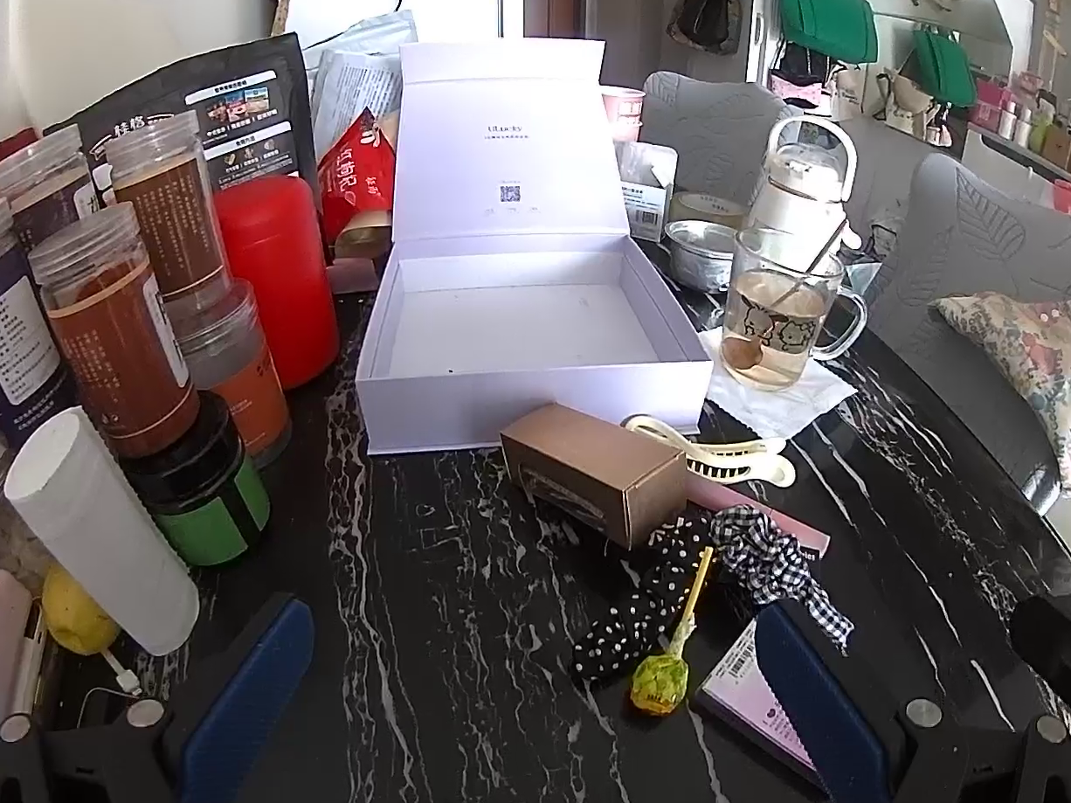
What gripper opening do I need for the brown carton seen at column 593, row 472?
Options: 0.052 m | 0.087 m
0.052 m
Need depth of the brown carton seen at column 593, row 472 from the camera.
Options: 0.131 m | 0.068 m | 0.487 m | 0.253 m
0.253 m
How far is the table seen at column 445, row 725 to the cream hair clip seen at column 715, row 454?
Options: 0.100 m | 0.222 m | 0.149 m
0.222 m
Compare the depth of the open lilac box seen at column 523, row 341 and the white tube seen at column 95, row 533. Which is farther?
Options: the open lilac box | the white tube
the open lilac box
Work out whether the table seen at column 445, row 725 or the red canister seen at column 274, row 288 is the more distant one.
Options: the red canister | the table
the red canister
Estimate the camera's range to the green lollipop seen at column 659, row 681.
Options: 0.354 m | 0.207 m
0.207 m
